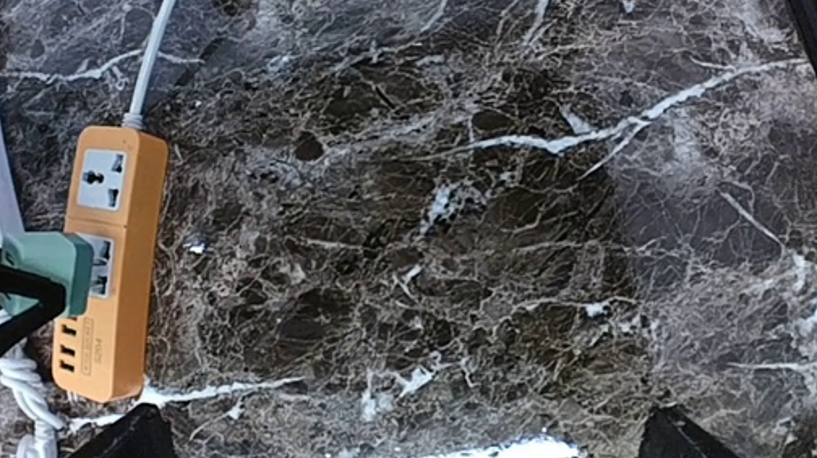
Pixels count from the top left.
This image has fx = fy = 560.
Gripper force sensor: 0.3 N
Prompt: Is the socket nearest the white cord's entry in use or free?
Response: It's free.

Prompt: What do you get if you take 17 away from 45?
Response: 28

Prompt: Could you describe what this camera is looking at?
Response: The camera looks down on a dark brown and grey marbled surface with white veins. An orange power strip with a green plug in it lies on the left, with white cords nearby. Dark gripper tips show along the bottom edge, and most of the surface is bare.

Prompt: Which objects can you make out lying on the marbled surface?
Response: An orange power strip, a green plug and white cords.

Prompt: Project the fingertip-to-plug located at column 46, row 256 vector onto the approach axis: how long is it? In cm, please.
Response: 12.7 cm.

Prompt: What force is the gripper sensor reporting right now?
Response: 0.3 N

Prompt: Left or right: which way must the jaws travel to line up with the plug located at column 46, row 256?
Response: Left.

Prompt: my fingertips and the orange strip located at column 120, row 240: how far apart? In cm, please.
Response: 24.1 cm.

